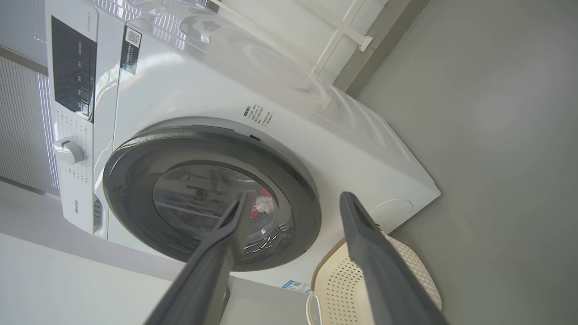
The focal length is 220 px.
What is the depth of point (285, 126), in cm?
39.7
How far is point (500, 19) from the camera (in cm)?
54.7
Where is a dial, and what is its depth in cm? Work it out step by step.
Location: (67, 151)
Edge pixels: (63, 138), (73, 164)
Span in pixels = √((73 - 63)² + (164 - 138)²) = 28 px
Physical span ≈ 5.6 cm
Distance = focal length · physical span / span in pixels = 220 · 5.6 / 28 = 44.0 cm
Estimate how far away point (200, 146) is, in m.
0.381
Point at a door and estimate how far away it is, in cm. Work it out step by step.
Location: (136, 180)
Edge pixels: (108, 177), (321, 216)
Span in pixels = √((321 - 108)² + (216 - 177)²) = 217 px
Physical span ≈ 43.6 cm
Distance = focal length · physical span / span in pixels = 220 · 43.6 / 217 = 44.2 cm
